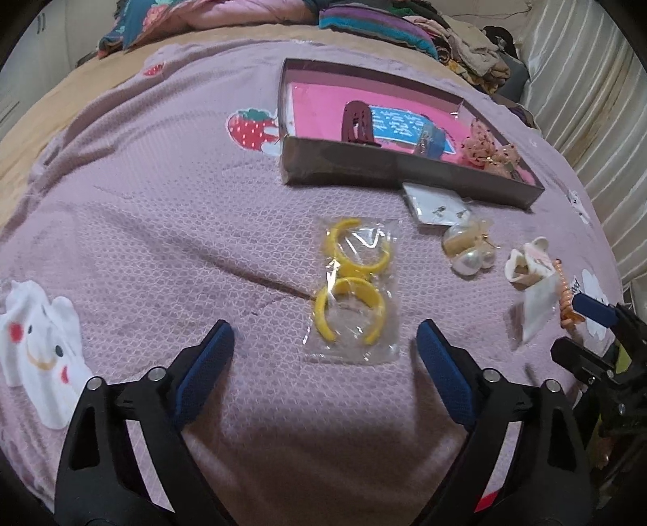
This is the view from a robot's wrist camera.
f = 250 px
How far away from the viewer does the point at (192, 231) sit?
=> 132 mm
Distance of the point at (173, 314) relative to the purple blanket located at (170, 227)?
=> 55 mm
Calculate the distance from the point at (330, 412) to the point at (332, 138).
=> 213 mm
Work out how far the point at (163, 179) is from the camera's viewpoint.
=> 151 mm
What depth would a depth sensor at the camera report for the purple blanket located at (170, 227)?
=> 129 mm
Depth-wise, which is further back, the point at (400, 171) or the point at (330, 412)?
=> the point at (400, 171)
Which is farther away in this picture, the point at (332, 138) or the point at (173, 314)?
=> the point at (332, 138)
How distant is the point at (203, 180) from the point at (192, 231)?
=> 48 mm
